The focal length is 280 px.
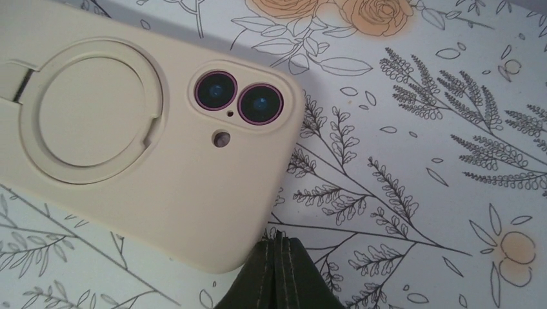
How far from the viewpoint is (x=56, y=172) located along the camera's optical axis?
102 mm

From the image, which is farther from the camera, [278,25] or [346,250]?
[278,25]

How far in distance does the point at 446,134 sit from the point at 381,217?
40 millimetres

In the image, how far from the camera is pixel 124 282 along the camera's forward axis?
3.97 inches

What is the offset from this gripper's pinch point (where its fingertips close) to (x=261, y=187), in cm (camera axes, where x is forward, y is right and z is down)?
(0.0, -0.6, -2.3)

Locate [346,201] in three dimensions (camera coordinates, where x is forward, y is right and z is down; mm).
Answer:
(100, 26, 16)

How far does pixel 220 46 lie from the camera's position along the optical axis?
0.120 m

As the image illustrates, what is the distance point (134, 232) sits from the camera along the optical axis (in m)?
0.095

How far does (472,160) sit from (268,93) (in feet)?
0.254

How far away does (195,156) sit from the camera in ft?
0.325

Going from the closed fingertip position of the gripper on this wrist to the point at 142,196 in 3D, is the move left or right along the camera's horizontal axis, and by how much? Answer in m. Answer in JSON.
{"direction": "left", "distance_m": 0.049}

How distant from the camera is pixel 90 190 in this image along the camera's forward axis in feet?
0.327

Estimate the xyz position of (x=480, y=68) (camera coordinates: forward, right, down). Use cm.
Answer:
(10.6, 8.0, -3.4)

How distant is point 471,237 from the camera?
0.306ft

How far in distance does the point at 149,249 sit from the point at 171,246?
0.015 meters

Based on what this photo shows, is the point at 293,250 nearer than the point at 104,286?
Yes

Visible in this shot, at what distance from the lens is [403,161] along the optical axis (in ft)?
0.332

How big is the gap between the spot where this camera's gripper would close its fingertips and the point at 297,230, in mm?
10

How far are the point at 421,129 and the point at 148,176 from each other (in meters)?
0.102

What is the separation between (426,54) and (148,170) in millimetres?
116

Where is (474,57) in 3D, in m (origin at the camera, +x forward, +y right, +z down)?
(0.108, 0.078, -0.039)

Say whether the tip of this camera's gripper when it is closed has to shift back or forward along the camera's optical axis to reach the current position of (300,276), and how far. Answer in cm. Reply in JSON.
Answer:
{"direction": "back", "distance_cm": 2.9}

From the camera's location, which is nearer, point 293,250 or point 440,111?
point 293,250

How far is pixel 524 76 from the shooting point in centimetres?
10.4

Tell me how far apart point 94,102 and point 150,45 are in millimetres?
31
